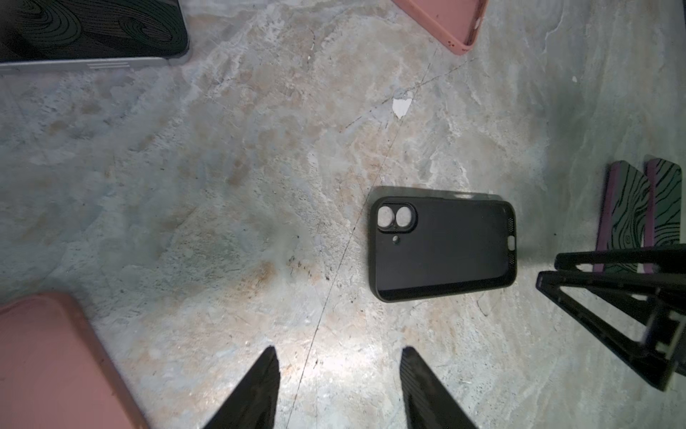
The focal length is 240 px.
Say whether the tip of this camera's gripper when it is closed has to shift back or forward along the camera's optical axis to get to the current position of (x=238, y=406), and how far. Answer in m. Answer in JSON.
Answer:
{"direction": "back", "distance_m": 0.028}

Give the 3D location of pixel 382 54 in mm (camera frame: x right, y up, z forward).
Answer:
(36, 125, 193)

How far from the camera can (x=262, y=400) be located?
0.074 m

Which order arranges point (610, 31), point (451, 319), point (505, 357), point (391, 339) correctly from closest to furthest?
1. point (391, 339)
2. point (451, 319)
3. point (505, 357)
4. point (610, 31)

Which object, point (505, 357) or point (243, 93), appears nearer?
point (243, 93)

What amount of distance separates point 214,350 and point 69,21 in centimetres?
18.4

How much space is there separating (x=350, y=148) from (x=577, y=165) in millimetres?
282

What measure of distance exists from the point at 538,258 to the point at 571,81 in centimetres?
19.7

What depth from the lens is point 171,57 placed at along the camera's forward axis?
0.455ft

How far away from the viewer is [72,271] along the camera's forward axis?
12.5cm

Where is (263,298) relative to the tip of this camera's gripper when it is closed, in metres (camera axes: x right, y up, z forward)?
(-0.048, 0.004, 0.063)

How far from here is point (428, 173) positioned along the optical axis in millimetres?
204

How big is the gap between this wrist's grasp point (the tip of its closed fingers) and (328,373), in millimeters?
91

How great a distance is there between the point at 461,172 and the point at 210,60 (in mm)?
210

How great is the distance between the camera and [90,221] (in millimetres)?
129

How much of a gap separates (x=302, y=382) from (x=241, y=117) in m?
0.169

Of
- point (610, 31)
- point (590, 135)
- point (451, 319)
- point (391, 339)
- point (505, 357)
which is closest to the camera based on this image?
point (391, 339)

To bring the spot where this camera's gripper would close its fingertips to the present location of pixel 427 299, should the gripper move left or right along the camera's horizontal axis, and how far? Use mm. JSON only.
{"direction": "right", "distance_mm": 76}

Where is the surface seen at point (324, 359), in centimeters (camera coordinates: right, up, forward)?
(-0.9, -9.1, 16.9)

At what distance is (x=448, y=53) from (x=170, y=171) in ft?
0.788

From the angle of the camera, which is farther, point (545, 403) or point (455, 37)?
point (545, 403)

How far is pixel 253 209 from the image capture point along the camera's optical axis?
0.156m

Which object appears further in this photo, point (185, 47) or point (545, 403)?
point (545, 403)

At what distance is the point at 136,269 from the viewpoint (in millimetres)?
135

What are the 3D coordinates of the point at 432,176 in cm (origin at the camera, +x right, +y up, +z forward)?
(8.1, 3.6, 20.6)

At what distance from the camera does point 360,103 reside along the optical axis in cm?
18.5

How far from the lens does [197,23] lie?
0.149m
